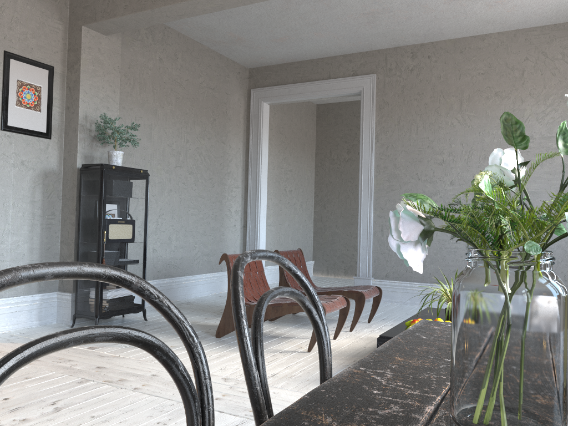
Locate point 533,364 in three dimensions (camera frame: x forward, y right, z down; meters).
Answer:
(0.54, 0.25, 0.17)

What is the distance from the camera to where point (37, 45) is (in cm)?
440

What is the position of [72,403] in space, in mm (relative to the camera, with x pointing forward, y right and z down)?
(2583, -1224, 1002)

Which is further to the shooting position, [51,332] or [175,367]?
[51,332]

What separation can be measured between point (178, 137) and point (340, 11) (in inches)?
95.4

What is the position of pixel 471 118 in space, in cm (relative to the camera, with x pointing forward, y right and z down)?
(589, 200, -113)

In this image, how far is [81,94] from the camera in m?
4.58

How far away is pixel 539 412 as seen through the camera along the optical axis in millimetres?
538

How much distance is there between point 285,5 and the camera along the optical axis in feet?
17.2

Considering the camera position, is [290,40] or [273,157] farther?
[273,157]

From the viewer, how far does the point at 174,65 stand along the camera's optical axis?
597 cm

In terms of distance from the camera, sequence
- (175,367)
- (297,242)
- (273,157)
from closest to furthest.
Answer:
(175,367)
(273,157)
(297,242)

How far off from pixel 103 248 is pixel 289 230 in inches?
179

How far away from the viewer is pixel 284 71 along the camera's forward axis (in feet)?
23.3

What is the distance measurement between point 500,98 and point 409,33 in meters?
1.33

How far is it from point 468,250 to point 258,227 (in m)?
6.64

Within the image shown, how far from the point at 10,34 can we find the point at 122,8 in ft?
3.15

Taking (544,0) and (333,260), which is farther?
(333,260)

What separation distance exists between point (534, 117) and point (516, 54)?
78cm

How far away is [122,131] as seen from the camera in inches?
177

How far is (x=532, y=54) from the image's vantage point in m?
5.61

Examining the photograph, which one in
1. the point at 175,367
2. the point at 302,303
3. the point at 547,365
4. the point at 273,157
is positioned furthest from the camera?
the point at 273,157

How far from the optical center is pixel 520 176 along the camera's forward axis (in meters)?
0.62
